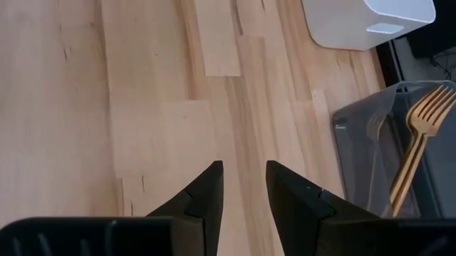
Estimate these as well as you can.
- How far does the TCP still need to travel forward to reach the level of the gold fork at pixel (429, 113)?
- Approx. 0.177 meters.
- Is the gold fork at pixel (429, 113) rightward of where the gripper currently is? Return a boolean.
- True
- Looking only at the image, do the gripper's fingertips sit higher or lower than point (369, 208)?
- Higher.
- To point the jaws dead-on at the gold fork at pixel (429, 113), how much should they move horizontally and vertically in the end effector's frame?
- 0.240 meters right / 0.025 meters down.
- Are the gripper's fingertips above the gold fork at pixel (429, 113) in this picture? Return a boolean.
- False.
